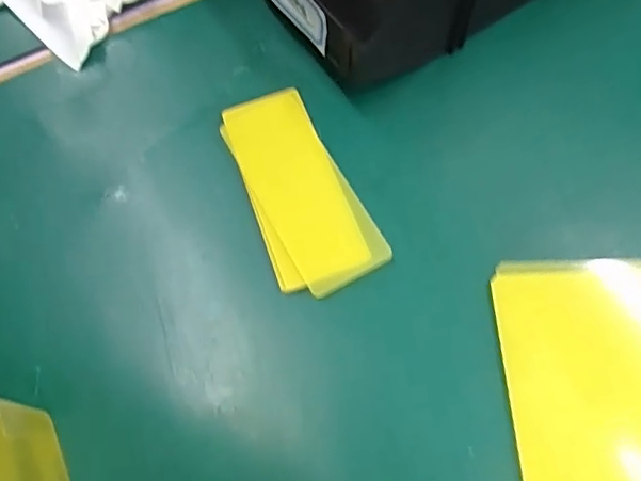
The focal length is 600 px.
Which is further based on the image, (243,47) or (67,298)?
(243,47)

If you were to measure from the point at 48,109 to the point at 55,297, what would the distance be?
0.104 m

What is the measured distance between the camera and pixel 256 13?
0.317m

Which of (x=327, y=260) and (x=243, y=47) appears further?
(x=243, y=47)

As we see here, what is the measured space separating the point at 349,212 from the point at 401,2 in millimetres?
140

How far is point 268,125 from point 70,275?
0.116 m

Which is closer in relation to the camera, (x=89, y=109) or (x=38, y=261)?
(x=38, y=261)

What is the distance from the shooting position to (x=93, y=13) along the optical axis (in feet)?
1.007

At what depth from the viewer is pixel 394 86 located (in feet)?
1.028

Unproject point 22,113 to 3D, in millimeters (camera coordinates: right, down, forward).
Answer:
(-157, -67, 305)

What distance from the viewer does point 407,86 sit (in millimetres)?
313

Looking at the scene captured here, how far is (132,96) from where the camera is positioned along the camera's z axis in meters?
0.306

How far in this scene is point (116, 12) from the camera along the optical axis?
12.62 inches

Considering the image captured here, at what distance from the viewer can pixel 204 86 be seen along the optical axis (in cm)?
30.2

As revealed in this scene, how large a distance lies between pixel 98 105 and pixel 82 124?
0.043ft

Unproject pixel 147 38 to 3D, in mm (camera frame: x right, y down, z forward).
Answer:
(-96, -112, 320)

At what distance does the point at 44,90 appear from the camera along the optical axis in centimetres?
30.8

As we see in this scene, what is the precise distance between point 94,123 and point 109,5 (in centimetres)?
6.9

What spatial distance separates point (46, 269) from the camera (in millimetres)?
272

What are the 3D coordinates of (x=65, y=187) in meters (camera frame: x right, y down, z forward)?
(-0.125, -0.027, 0.288)
